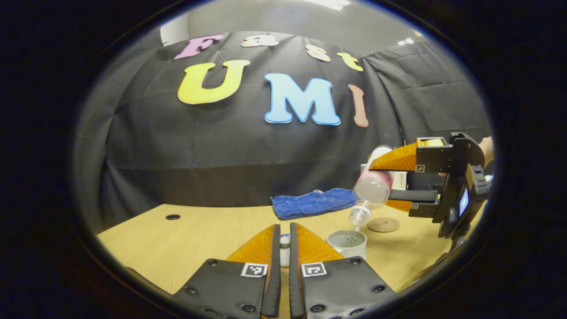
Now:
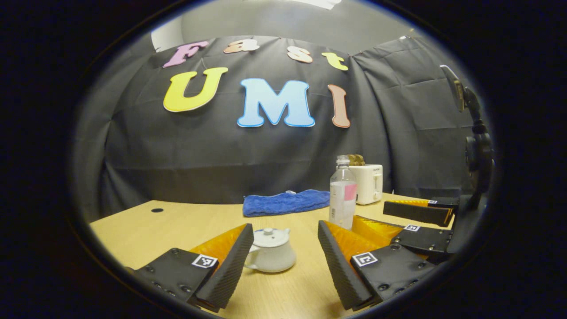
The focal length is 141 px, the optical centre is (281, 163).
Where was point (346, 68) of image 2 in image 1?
[361, 69]
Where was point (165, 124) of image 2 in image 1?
[180, 118]
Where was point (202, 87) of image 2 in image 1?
[223, 79]
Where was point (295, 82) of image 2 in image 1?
[318, 79]
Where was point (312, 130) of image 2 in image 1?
[337, 129]
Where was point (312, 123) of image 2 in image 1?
[338, 121]
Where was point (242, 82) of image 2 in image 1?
[266, 76]
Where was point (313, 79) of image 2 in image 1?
[334, 77]
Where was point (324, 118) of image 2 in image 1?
[347, 116]
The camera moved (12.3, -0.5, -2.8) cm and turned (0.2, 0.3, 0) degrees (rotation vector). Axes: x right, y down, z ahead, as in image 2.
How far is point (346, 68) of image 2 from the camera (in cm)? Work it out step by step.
In image 1: (361, 69)
Lens distortion: too large to triangulate
Estimated depth ≈ 79.5 cm
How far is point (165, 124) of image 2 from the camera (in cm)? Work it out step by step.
In image 1: (180, 118)
Lens distortion: too large to triangulate
Estimated depth ≈ 49.4 cm
